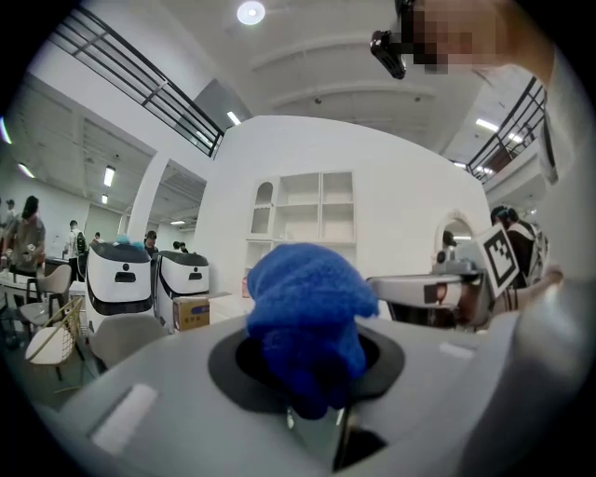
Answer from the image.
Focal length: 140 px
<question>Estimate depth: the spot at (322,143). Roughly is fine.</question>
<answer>It's 157 centimeters away.</answer>
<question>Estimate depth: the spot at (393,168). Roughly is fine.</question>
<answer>It's 127 centimeters away.</answer>
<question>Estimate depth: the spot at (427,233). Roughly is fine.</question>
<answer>It's 106 centimeters away.</answer>
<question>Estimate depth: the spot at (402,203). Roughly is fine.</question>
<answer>It's 118 centimeters away.</answer>
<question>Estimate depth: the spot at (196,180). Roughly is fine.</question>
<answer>It's 208 centimeters away.</answer>
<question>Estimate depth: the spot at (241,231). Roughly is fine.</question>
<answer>It's 163 centimeters away.</answer>
